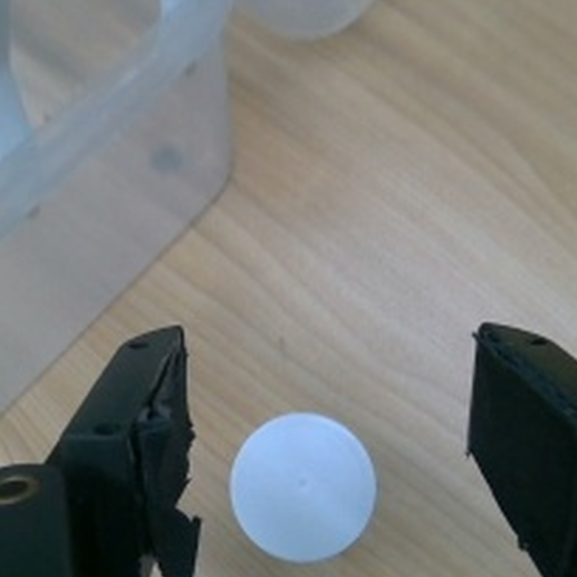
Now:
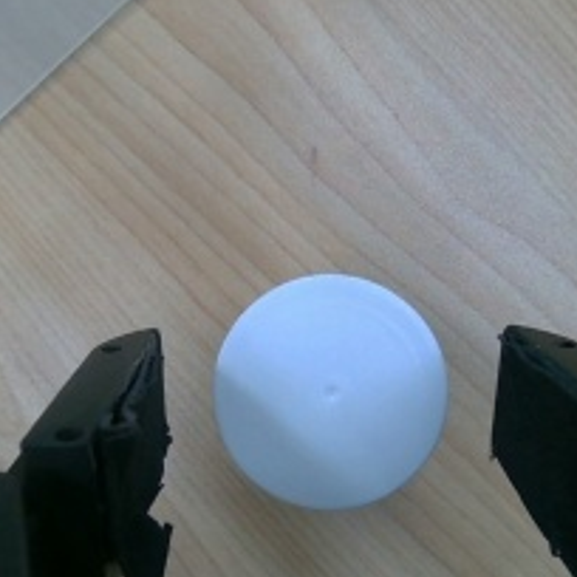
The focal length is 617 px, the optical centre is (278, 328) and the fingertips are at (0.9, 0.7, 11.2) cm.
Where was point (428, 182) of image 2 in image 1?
[360, 352]
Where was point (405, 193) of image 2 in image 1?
[346, 361]
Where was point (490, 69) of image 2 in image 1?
[391, 277]
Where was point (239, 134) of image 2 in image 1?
[230, 334]
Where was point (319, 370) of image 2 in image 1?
[294, 469]
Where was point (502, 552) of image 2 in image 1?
out of view
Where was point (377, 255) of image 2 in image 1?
[332, 405]
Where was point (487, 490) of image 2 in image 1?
[437, 569]
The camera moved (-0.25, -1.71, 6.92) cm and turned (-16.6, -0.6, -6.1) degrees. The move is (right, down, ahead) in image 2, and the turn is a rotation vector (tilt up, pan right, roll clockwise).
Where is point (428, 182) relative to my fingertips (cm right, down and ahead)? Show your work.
In image 1: (360, 352)
Lens distortion: small
With the camera's turn undone = (360, 352) rotated by (16.6, 0.6, 6.1) degrees = (376, 180)
Disparity in x = 376 − 428 = -52 px
Pixels from centre = 376 − 278 = 98 px
Depth = (focal length × move right − pixels from centre × move ahead) ÷ disparity = (617 × (-0.25) − 98 × 6.92) ÷ (-52) = (-154.25 − 678.16) ÷ (-52) = -832.41 ÷ (-52) = 16.0 cm
Right of the camera = (x − centre x) × depth ÷ focal length = (428 − 278) × 16.0 ÷ 617 = 3.9 cm
Down from the camera = (y − centre y) × depth ÷ focal length = (182 − 328) × 16.0 ÷ 617 = -3.8 cm
From the fingertips = (right, down, depth) − fingertips = (3.9, -3.8, 16.0) − (0.9, 0.7, 11.2) = (3.0, -4.5, 4.8) cm
Between the fingers? no
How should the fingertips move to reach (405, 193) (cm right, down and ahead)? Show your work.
In image 1: (346, 361)
Lens distortion: small
With the camera's turn undone = (346, 361) rotated by (16.6, 0.6, 6.1) degrees = (360, 187)
Disparity in x = 360 − 405 = -45 px
Pixels from centre = 360 − 278 = 82 px
Depth = (focal length × move right − pixels from centre × move ahead) ÷ disparity = (617 × (-0.25) − 82 × 6.92) ÷ (-45) = (-154.25 − 567.44) ÷ (-45) = -721.69 ÷ (-45) = 16.0 cm
Right of the camera = (x − centre x) × depth ÷ focal length = (405 − 278) × 16.0 ÷ 617 = 3.3 cm
Down from the camera = (y − centre y) × depth ÷ focal length = (193 − 328) × 16.0 ÷ 617 = -3.5 cm
From the fingertips = (right, down, depth) − fingertips = (3.3, -3.5, 16.0) − (0.9, 0.7, 11.2) = (2.4, -4.2, 4.8) cm
Between the fingers? no
